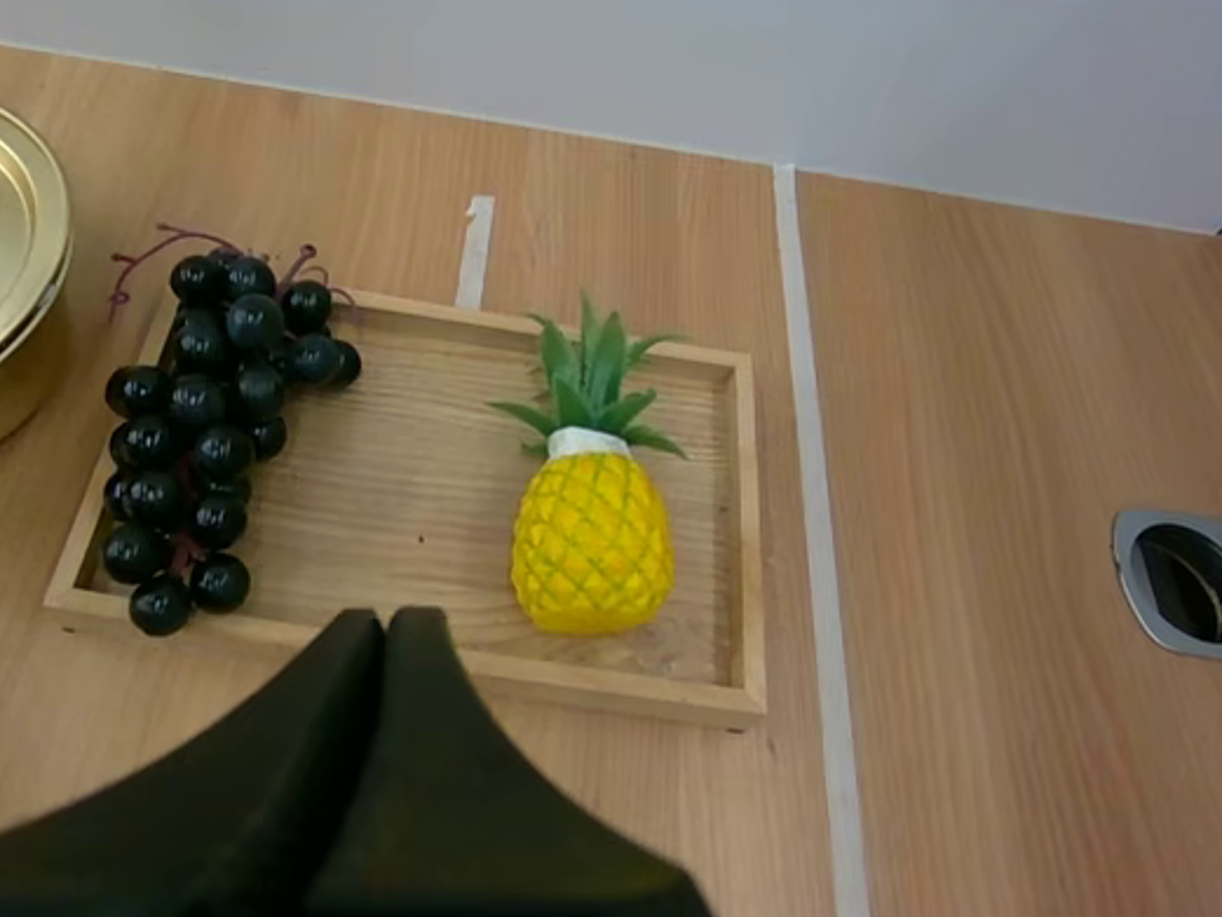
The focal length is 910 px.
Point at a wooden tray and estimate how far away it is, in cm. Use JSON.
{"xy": [385, 505], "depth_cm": 37.0}
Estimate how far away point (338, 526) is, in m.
0.363
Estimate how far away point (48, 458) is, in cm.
37.5
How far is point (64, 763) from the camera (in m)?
0.316
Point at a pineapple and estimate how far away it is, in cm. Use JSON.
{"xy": [594, 568], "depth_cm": 30.7}
